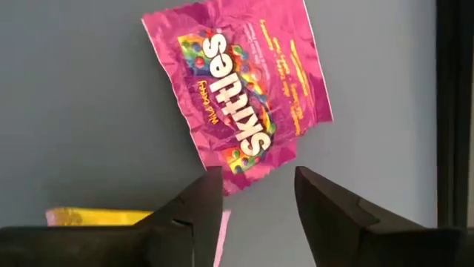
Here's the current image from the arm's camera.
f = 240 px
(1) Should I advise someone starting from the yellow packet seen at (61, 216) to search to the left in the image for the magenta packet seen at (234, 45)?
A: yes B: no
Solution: B
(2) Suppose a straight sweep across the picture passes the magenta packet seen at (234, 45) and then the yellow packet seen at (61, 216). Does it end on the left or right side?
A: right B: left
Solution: B
